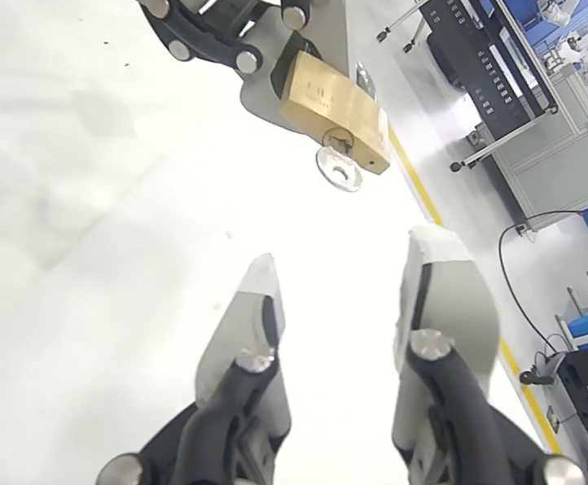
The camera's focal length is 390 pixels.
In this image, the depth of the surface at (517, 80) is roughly 229.9 cm.
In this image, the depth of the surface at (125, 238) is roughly 28.6 cm.
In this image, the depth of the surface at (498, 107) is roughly 243.2 cm.
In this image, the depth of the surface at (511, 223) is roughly 294.2 cm.
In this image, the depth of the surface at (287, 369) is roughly 31.9 cm.
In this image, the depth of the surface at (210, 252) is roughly 32.2 cm.
